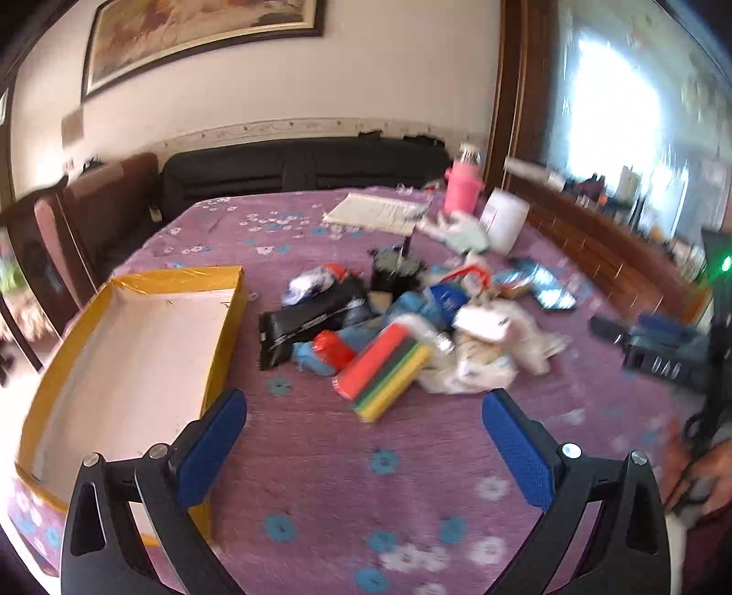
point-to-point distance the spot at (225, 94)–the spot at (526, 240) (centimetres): 183.0
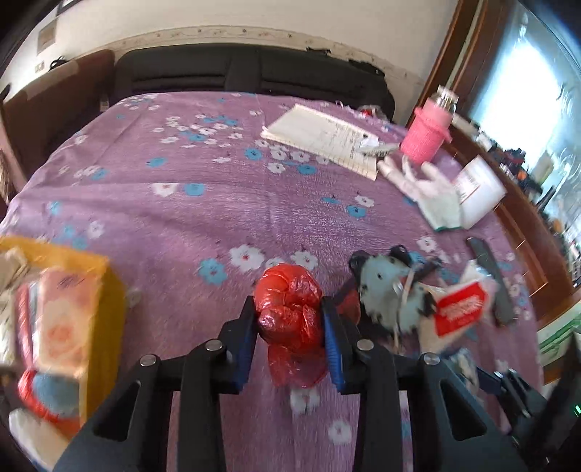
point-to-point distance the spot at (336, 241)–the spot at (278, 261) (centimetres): 6.5
